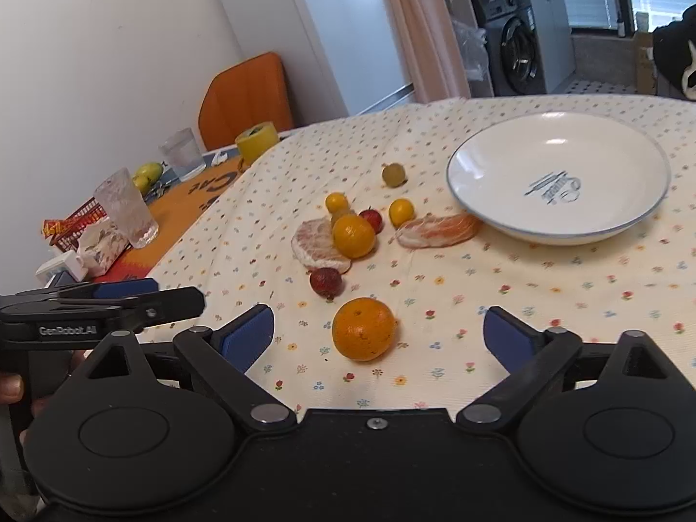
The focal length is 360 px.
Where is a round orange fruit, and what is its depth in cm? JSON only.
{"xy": [365, 323], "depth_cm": 22.2}
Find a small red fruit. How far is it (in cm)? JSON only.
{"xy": [324, 279], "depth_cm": 28.6}
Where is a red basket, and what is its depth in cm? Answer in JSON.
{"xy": [90, 212], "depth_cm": 57.0}
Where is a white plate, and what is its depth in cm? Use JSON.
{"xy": [561, 179], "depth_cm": 31.2}
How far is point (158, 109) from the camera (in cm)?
114.8
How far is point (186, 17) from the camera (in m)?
1.106
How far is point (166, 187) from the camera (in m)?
0.744
